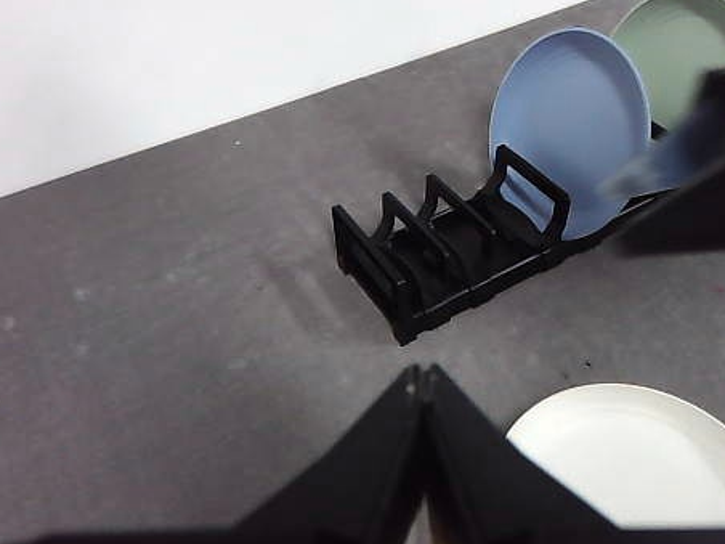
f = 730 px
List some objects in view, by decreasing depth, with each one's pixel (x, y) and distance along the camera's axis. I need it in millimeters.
- blue plate: [573, 105]; 695 mm
- black dish rack: [425, 267]; 681 mm

